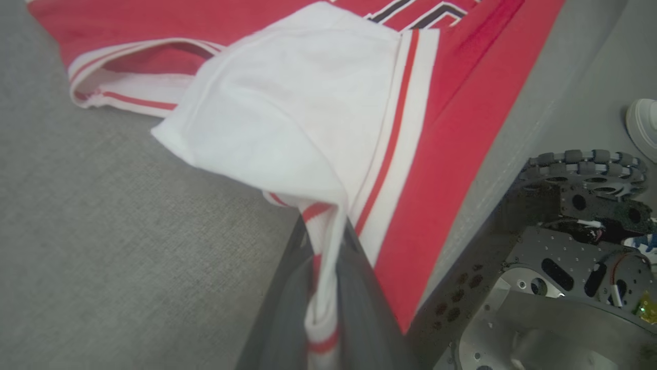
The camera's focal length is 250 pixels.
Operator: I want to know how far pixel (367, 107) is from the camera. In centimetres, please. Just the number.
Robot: 13.4
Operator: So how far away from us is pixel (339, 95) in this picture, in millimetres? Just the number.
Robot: 132
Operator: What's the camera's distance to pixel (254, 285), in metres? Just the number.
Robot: 0.125
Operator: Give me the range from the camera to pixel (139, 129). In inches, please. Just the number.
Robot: 5.0
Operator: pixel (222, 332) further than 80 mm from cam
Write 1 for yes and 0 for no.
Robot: 1
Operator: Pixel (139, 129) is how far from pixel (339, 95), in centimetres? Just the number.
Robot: 10.4
